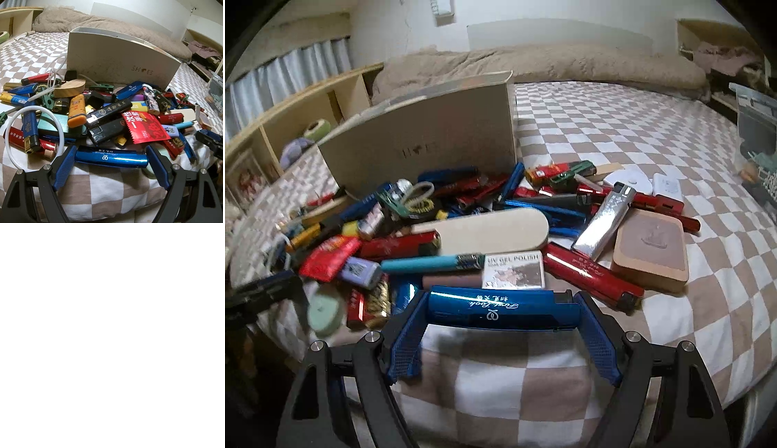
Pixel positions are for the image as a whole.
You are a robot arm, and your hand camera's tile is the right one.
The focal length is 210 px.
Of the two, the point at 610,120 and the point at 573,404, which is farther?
the point at 610,120

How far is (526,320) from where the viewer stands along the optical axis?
98 millimetres

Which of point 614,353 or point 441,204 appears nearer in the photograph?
point 614,353

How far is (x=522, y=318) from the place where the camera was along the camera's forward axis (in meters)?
0.098

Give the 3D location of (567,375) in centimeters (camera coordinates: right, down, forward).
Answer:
(3.6, 7.8, 9.7)

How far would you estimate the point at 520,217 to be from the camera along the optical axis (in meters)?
0.157

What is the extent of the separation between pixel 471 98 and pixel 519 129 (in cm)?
19.9

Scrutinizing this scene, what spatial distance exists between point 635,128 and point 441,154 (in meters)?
0.387

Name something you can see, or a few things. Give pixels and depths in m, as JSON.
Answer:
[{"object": "shoe box", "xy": [432, 137], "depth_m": 0.224}, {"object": "wooden block", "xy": [653, 255], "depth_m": 0.126}, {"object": "gel polish box", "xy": [515, 271], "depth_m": 0.133}, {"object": "silver lighter", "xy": [605, 221], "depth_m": 0.154}]

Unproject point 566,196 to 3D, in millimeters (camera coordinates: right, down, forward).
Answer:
(55, -35, 175)

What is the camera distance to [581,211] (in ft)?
0.550

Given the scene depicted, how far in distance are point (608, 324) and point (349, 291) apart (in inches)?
7.64

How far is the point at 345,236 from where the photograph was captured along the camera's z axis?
182 mm

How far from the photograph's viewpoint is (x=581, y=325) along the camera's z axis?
9.5 cm

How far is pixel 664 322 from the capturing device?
102mm

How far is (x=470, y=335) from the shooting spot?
0.123 metres

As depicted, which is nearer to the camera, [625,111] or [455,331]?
[455,331]

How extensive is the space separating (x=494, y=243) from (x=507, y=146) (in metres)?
0.135
